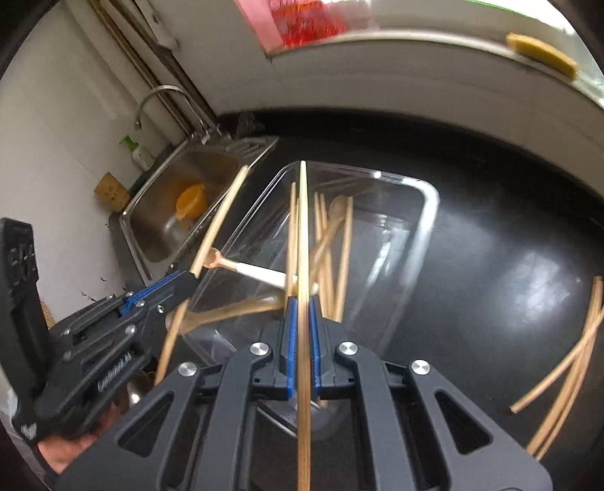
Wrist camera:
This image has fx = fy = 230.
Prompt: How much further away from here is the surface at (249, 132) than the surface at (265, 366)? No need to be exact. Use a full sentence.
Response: From the camera, the surface at (249, 132) is more distant than the surface at (265, 366) by 40 cm.

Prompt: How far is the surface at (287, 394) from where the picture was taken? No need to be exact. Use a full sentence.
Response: The camera's distance to the surface at (287, 394) comes out to 6 cm.

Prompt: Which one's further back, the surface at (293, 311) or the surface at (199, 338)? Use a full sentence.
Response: Depth comparison of the surface at (293, 311) and the surface at (199, 338): the farther is the surface at (199, 338).

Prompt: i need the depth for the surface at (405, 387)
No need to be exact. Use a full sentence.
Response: The distance between the lens and the surface at (405, 387) is 6 cm.

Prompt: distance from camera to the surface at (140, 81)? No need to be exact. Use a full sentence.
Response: The surface at (140, 81) appears at a camera distance of 51 cm.

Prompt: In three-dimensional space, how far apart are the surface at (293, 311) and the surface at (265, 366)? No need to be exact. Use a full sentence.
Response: Going straight from the surface at (293, 311) to the surface at (265, 366) covers 4 cm.

